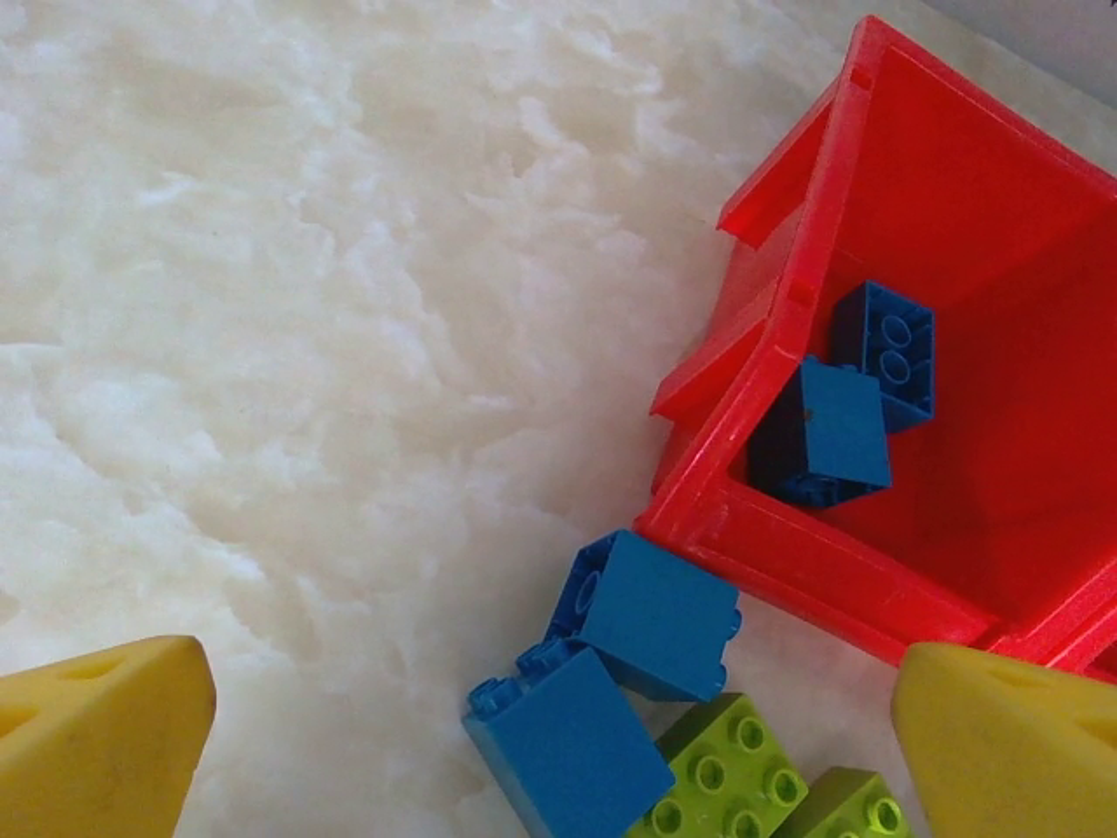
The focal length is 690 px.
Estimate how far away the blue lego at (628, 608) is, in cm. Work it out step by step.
True size ≈ 4.8 cm
Endpoints: (569, 577), (720, 657)
Apparent size = √((720 − 569)² + (657 − 577)²) = 171 px
Distance from the camera = focal length × true size ÷ apparent size = 690 × 4.8 ÷ 171 = 19.4 cm
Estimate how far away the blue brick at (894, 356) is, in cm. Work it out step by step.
True size ≈ 3.7 cm
Endpoints: (832, 358), (933, 356)
Apparent size = √((933 − 832)² + (358 − 356)²) = 101 px
Distance from the camera = focal length × true size ÷ apparent size = 690 × 3.7 ÷ 101 = 25.3 cm
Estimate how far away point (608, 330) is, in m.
0.243
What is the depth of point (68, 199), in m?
0.199
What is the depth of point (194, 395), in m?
0.191
